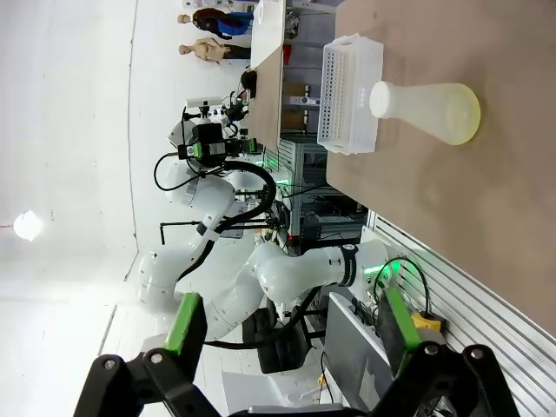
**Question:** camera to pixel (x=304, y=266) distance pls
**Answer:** 0.83 m.

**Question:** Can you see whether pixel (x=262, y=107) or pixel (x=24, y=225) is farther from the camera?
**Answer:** Pixel (x=24, y=225).

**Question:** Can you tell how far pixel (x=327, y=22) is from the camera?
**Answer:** 2.88 m.

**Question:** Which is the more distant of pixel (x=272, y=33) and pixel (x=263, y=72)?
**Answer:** Pixel (x=263, y=72).

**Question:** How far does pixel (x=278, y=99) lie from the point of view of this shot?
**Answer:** 1.63 m.

